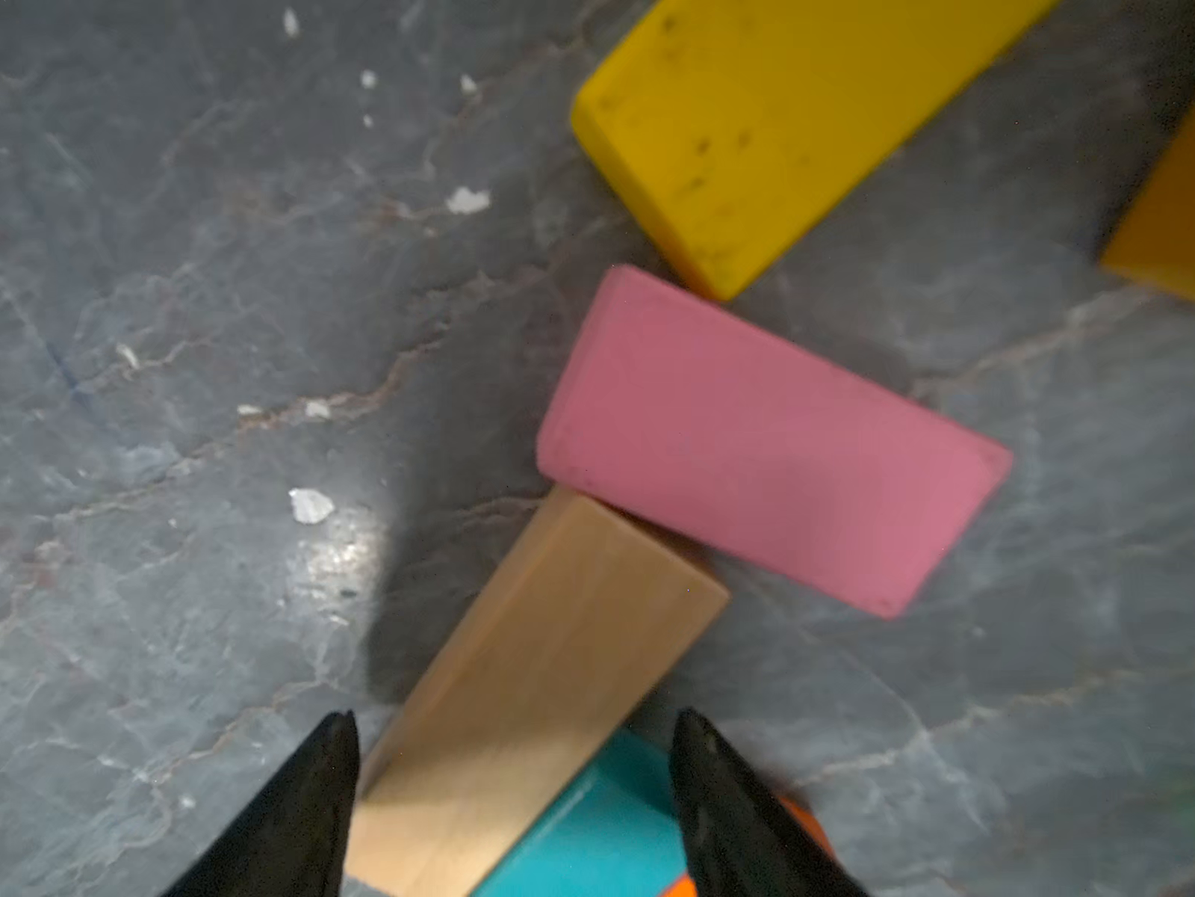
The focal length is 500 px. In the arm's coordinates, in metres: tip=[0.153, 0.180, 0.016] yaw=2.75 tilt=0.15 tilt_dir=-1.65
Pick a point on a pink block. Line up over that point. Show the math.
Pink block: at (770, 443)
Spot straight below the gripper: (528, 736)
Error right in the image ≈ 0.034 m
Error up in the image ≈ 0.057 m
Image right, in the arm's axes = (cos(yaw), sin(yaw)) = (cos(2.75), sin(2.75)) = (-0.924, 0.382)
Image up, in the arm's axes = (-sin(yaw), cos(yaw)) = (-0.382, -0.924)
Move = error right × image right + error up × image up = 0.034 × (-0.924, 0.382) + 0.057 × (-0.382, -0.924) = (-0.053, -0.040) m
New position = tip + move = (0.153, 0.180) + (-0.053, -0.040) = (0.100, 0.140) m
Distance to move = √((-0.053)² + (-0.040)²) = 0.066 m
Lined up before the move (within 0.02 m)? 0.066 ≥ 0.02, so no
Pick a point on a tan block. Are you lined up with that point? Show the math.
Tan block: at (529, 667)
Spot straight below the gripper: (528, 736)
Error right in the image ≈ 0.000 m
Error up in the image ≈ 0.021 m
Image right, in the arm's axes = (cos(yaw), sin(yaw)) = (cos(2.75), sin(2.75)) = (-0.924, 0.382)
Image up, in the arm's axes = (-sin(yaw), cos(yaw)) = (-0.382, -0.924)
Move = error right × image right + error up × image up = 0.000 × (-0.924, 0.382) + 0.021 × (-0.382, -0.924) = (-0.008, -0.019) m
New position = tip + move = (0.153, 0.180) + (-0.008, -0.019) = (0.145, 0.161) m
Distance to move = √((-0.008)² + (-0.019)²) = 0.021 m
Lined up (within 0.02 m)? 0.021 ≥ 0.02, so no
